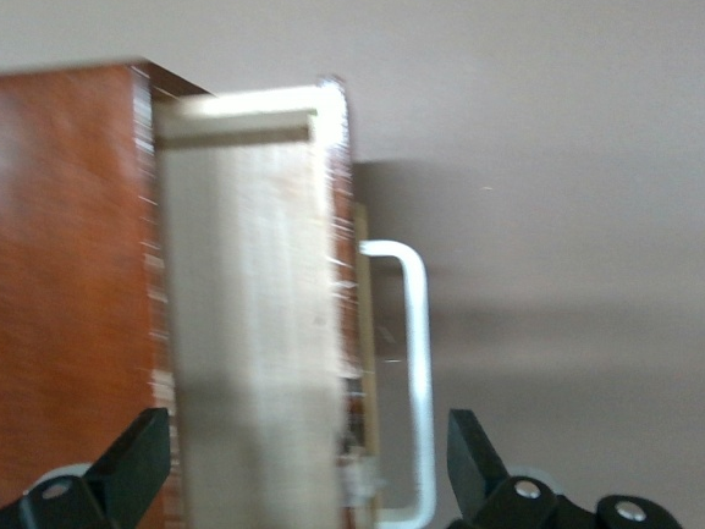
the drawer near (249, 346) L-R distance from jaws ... left 0.039 m
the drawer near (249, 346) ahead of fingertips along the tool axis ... 0.095 m
